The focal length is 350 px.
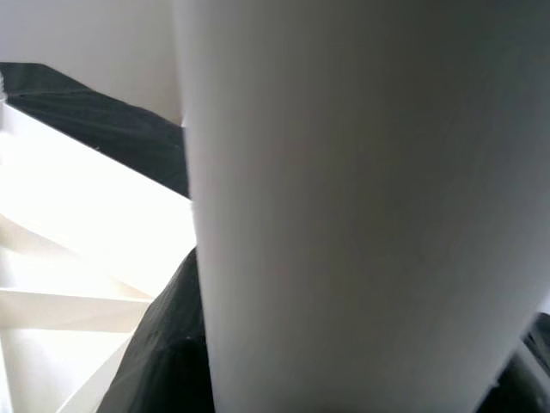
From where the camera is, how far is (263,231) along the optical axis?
56mm

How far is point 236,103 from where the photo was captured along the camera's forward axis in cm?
5.2

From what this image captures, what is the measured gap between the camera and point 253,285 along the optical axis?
60 millimetres

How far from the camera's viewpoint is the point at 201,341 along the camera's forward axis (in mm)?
64

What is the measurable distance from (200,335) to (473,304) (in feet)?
0.156

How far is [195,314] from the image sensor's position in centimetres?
6.7

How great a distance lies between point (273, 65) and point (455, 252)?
0.124 ft

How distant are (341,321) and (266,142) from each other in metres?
0.032

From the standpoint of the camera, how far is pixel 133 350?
64mm

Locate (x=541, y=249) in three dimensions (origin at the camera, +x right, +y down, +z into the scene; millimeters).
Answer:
(42, 7, 54)

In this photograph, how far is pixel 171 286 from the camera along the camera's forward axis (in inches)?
2.85

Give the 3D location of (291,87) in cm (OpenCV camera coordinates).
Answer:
(0.2, -1.6, 4.7)

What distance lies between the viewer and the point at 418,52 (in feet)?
0.139

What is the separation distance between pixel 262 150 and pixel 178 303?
0.118ft

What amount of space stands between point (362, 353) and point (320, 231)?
0.024 metres

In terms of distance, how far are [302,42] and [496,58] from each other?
24mm

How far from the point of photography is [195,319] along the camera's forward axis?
6.6 cm

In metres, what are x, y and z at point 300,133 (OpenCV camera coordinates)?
(0.004, -0.010, 0.048)
